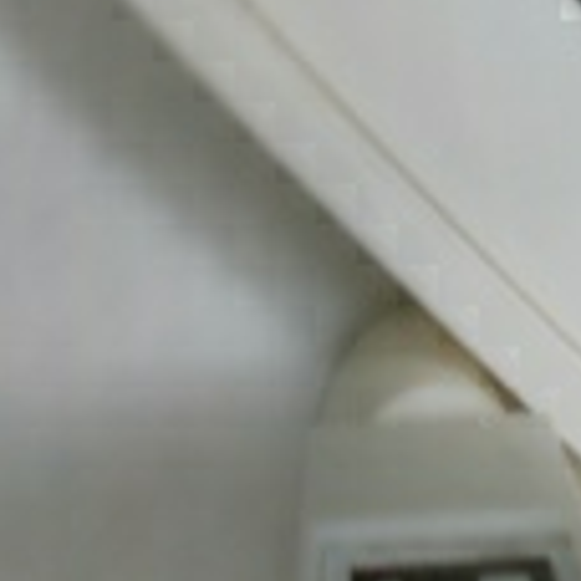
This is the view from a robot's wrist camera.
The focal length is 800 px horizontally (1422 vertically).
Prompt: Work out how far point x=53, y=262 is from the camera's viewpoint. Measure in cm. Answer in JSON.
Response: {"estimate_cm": 12.6}

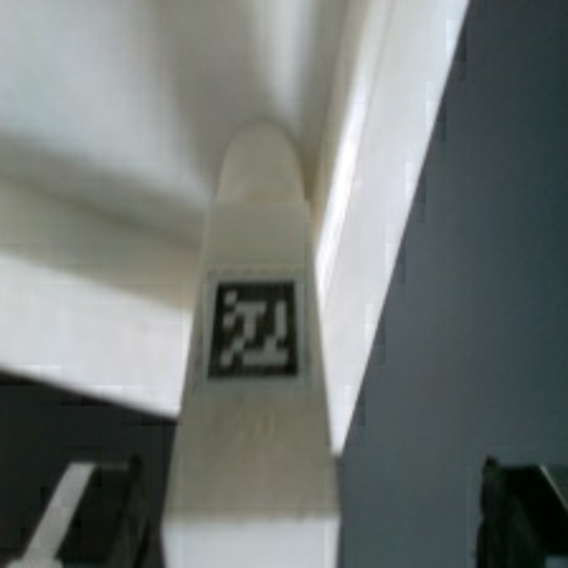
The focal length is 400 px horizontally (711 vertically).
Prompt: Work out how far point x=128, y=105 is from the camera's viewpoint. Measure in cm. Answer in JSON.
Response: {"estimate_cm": 14.2}

